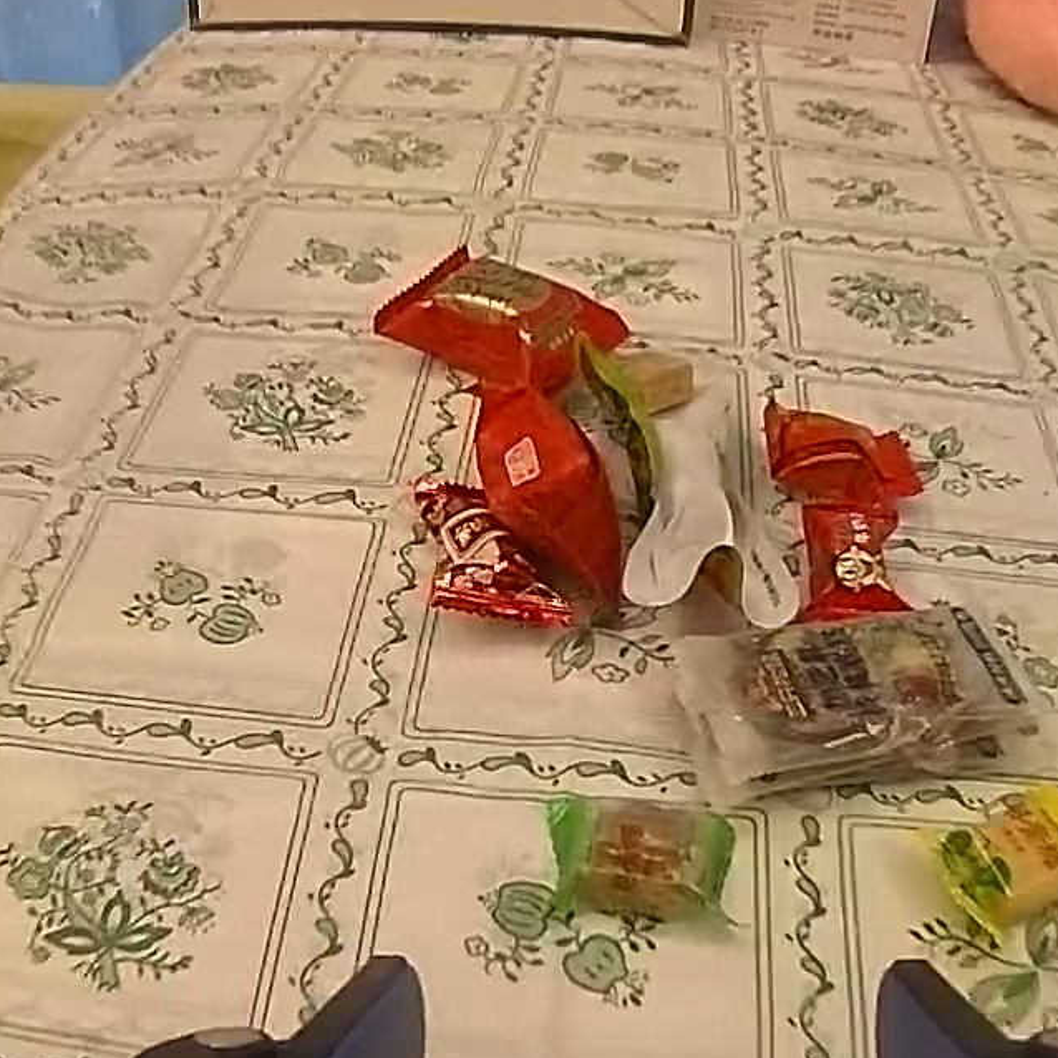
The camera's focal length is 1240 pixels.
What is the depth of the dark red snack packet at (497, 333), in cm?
38.6
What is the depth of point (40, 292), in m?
0.391
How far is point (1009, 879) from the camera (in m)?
0.256
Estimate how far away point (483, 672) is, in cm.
29.7
